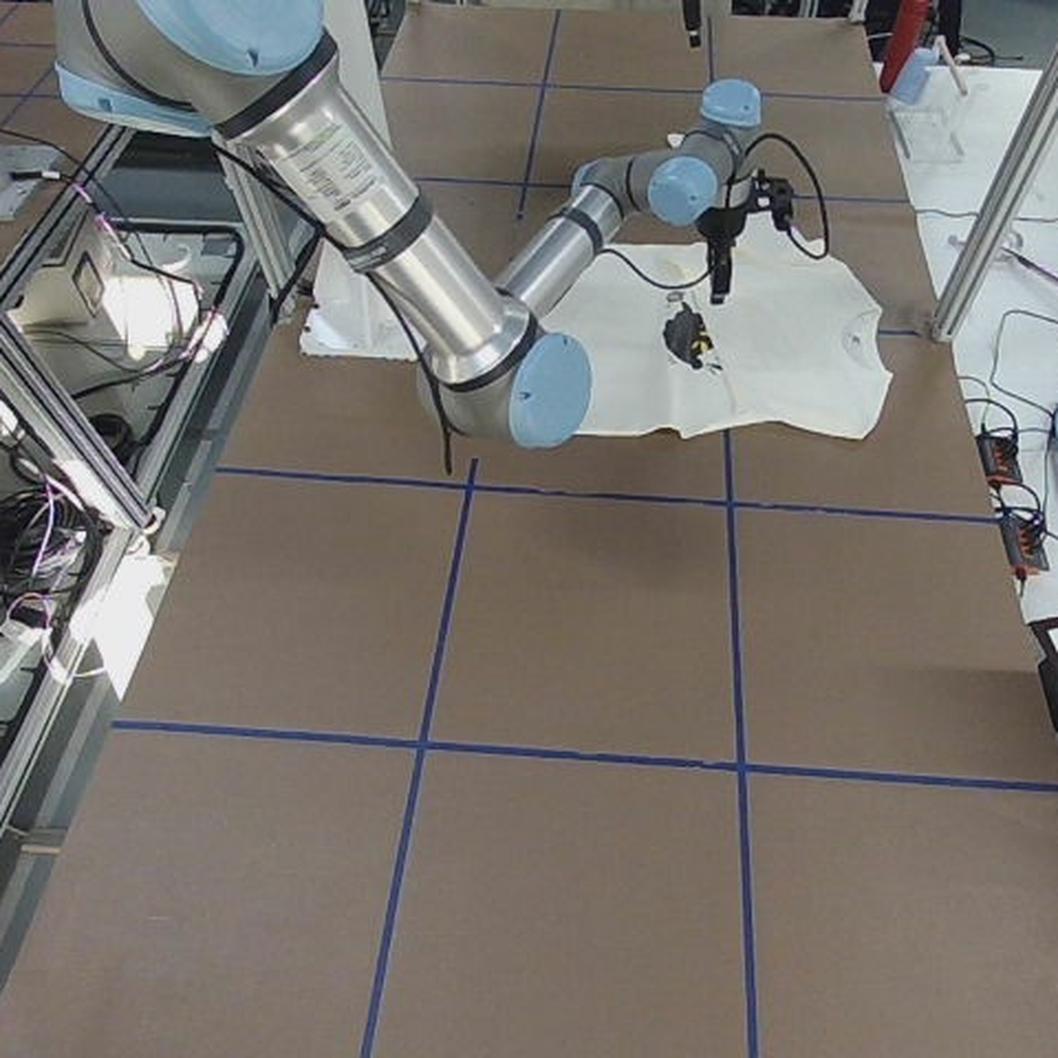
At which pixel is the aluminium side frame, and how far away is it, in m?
(49, 433), 1.752 m
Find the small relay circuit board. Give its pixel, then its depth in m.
(999, 455), 1.373 m
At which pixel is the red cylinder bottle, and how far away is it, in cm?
(904, 36), 200.5 cm
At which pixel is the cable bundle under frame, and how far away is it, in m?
(14, 569), 1.956 m
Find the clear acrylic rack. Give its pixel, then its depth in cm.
(926, 106), 195.5 cm
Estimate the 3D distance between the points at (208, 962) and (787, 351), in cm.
120.9
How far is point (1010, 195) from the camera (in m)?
1.20
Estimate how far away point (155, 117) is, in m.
0.65
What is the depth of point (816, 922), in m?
0.91
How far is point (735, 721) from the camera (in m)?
1.04
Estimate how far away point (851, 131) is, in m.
1.85
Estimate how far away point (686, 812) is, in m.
0.97
